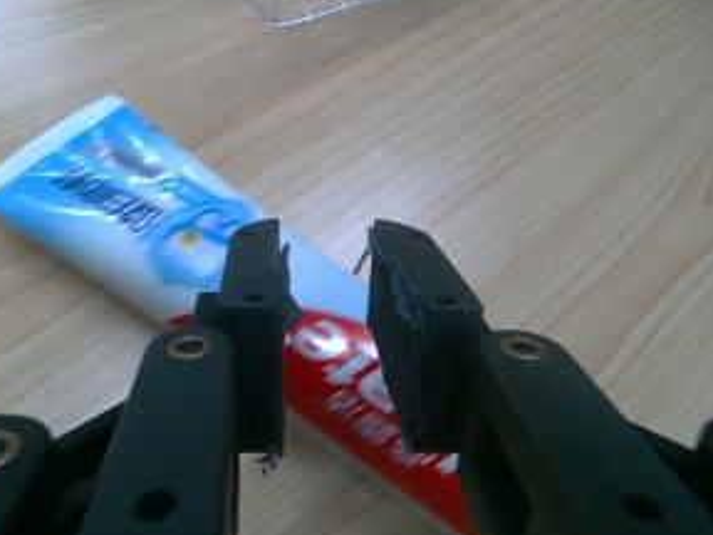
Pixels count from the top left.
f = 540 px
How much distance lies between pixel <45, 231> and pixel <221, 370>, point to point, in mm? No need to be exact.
102 mm
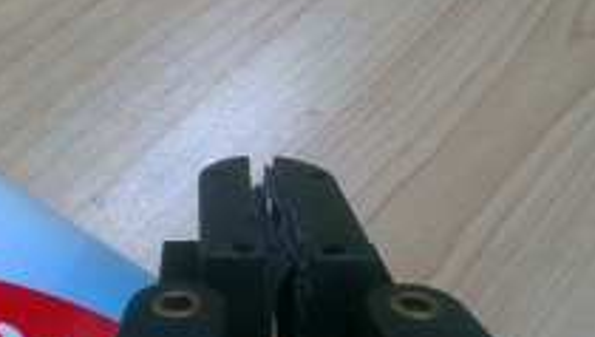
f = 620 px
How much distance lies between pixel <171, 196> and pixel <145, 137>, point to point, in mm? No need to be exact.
16 mm
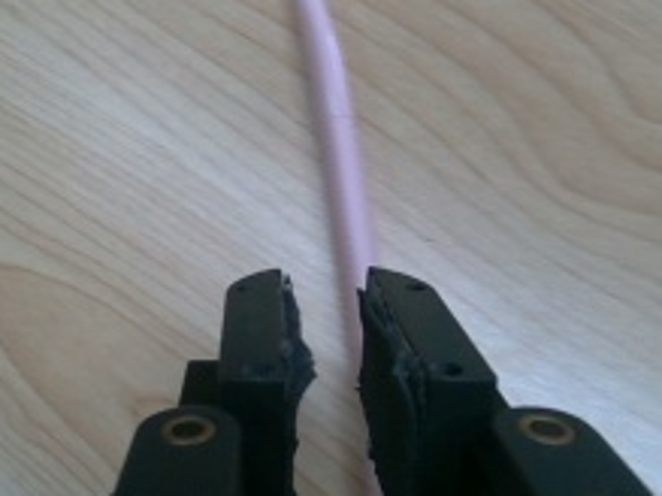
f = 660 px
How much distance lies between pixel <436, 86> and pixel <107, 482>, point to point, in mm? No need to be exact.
116 mm
